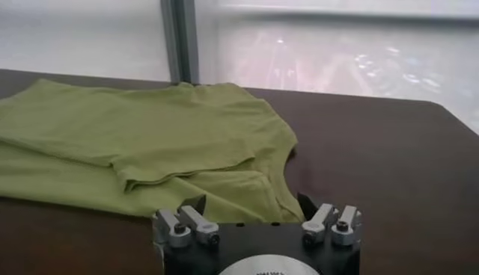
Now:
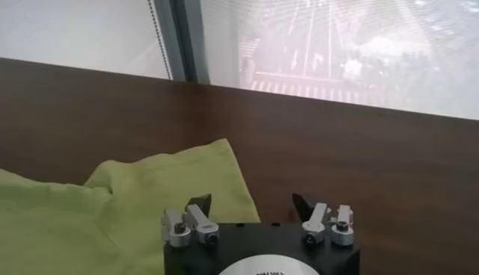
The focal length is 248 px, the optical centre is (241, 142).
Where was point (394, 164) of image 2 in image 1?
[312, 110]
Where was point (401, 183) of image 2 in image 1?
[314, 116]
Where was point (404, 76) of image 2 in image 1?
[328, 84]
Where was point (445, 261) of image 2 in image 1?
[330, 137]
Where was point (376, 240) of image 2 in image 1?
[298, 133]
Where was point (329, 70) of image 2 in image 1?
[281, 82]
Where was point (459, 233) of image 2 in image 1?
[339, 130]
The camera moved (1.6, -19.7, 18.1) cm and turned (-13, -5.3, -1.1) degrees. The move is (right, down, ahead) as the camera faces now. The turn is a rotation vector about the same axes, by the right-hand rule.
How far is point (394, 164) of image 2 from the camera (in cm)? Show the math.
Same point in image 1: (312, 110)
Lens distortion: small
With the camera's turn undone = (312, 110) rotated by (13, 5.3, 1.1) degrees = (344, 50)
Shift in y = 50 - 164 = -114 px
Pixels from centre = 50 - 142 = -92 px
Depth = (focal length × move down - pixels from centre × move ahead) / shift = (248 × (-19.7) - (-92) × 18.1) / (-114) = (-4885.6 - (-1665.2)) / (-114) = -3220.4 / (-114) = 28.2 cm
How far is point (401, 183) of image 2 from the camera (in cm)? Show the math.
Same point in image 1: (314, 116)
Lens distortion: small
With the camera's turn undone = (314, 116) rotated by (13, 5.3, 1.1) degrees = (345, 57)
Shift in y = 57 - 183 = -126 px
Pixels from centre = 57 - 142 = -85 px
Depth = (focal length × move down - pixels from centre × move ahead) / shift = (248 × (-19.7) - (-85) × 18.1) / (-126) = (-4885.6 - (-1538.5)) / (-126) = -3347.1 / (-126) = 26.6 cm
